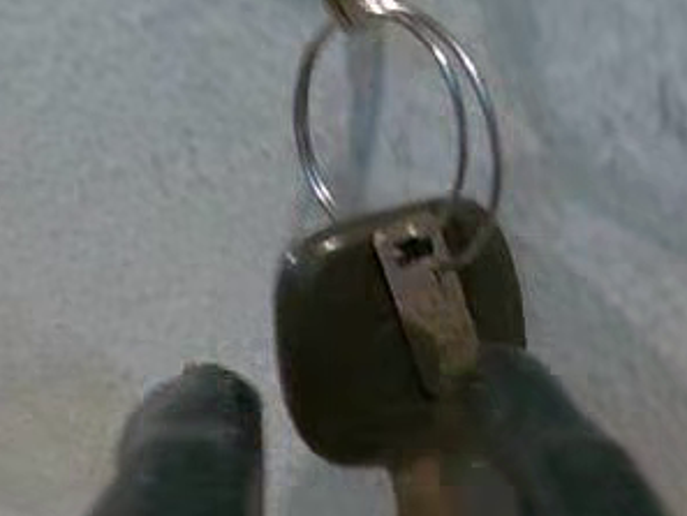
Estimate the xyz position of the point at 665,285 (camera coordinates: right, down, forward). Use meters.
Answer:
(0.035, 0.003, 0.106)

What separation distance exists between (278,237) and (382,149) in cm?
2.0

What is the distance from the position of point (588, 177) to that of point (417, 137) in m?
0.02

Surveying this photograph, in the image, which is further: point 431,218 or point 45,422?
point 45,422

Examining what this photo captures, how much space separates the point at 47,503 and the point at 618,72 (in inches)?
6.28

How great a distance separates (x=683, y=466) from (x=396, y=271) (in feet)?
0.14

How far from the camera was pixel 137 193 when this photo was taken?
0.470ft

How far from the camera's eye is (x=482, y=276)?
0.386 feet

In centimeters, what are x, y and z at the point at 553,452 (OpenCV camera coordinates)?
(2.0, 1.9, 9.0)

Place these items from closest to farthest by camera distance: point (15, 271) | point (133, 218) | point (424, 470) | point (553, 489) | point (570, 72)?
1. point (553, 489)
2. point (570, 72)
3. point (424, 470)
4. point (133, 218)
5. point (15, 271)

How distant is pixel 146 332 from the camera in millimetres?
156

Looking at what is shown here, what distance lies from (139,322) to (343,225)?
0.05m

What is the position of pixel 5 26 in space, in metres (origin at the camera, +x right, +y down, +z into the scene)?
(-0.053, -0.036, 0.148)

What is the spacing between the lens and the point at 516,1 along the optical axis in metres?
0.10

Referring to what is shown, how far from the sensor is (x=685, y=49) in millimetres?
96

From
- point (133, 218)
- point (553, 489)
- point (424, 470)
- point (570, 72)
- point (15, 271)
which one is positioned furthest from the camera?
point (15, 271)

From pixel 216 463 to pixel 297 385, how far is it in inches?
1.87

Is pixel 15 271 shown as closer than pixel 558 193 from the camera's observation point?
No

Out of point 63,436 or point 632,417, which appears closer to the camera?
point 632,417

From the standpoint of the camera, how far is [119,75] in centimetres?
13.7

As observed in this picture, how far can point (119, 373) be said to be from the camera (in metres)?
0.17

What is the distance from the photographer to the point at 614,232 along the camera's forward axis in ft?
0.35

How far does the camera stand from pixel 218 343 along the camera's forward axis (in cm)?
14.4
